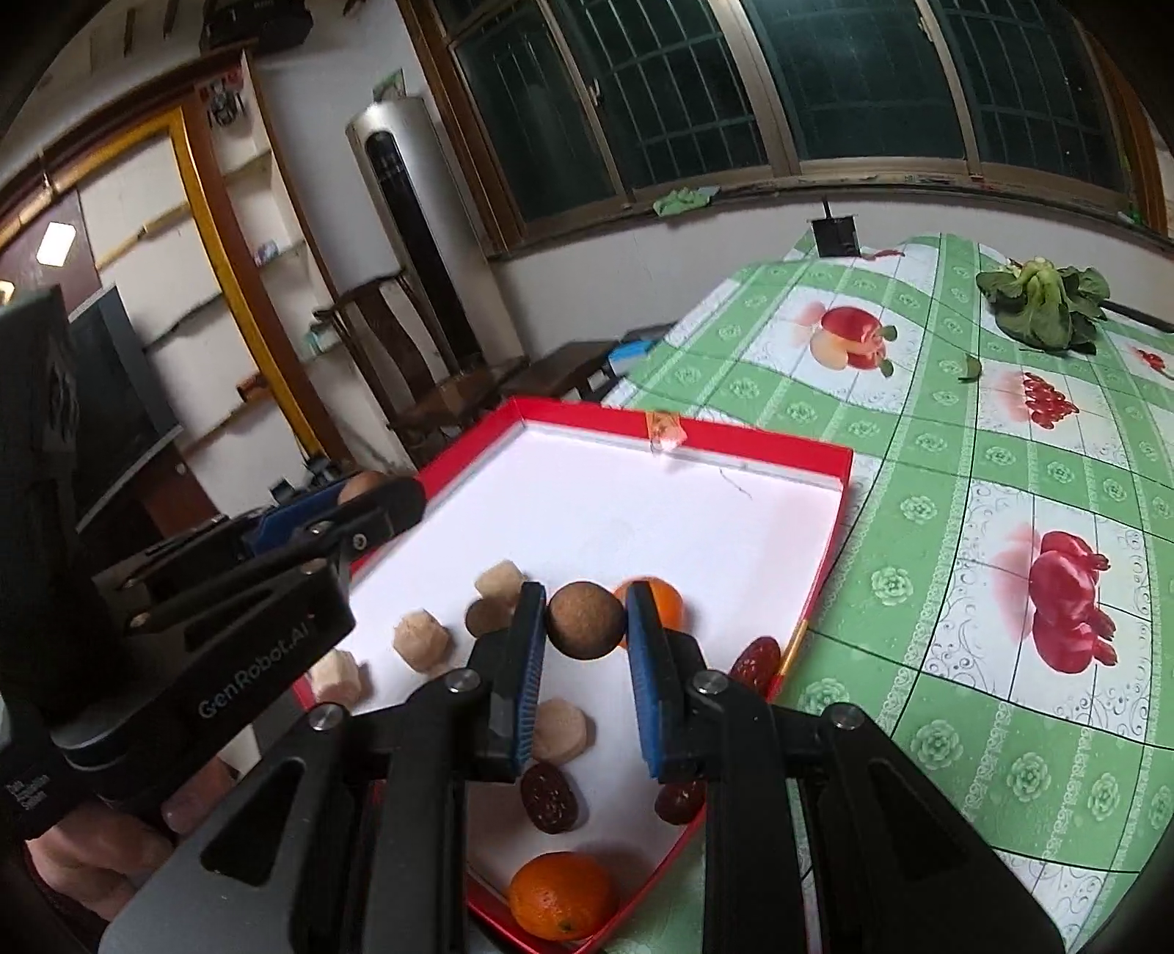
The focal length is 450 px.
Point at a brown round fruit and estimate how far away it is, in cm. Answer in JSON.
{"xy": [585, 617], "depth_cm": 10.6}
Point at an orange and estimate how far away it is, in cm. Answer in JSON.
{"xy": [670, 601], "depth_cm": 17.4}
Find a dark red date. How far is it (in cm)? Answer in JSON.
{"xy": [548, 800], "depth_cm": 12.9}
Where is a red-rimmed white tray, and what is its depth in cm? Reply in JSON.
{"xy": [564, 492], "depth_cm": 29.1}
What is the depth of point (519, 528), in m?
0.275
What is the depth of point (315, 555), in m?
0.106
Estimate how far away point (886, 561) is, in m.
0.180
